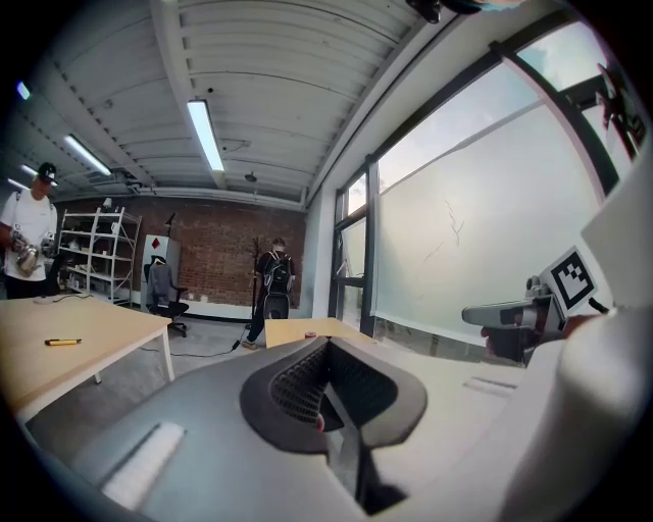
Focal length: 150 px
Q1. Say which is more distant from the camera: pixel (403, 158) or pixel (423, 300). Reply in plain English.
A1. Checking pixel (403, 158) against pixel (423, 300), the farther from the camera turns out to be pixel (403, 158).

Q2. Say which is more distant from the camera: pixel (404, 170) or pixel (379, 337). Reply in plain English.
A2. Checking pixel (404, 170) against pixel (379, 337), the farther from the camera turns out to be pixel (379, 337).

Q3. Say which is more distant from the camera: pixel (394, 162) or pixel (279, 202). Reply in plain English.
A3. Checking pixel (394, 162) against pixel (279, 202), the farther from the camera turns out to be pixel (279, 202).

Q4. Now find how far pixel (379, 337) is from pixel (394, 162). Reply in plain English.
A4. A straight line from pixel (394, 162) to pixel (379, 337) would be 186 cm long.

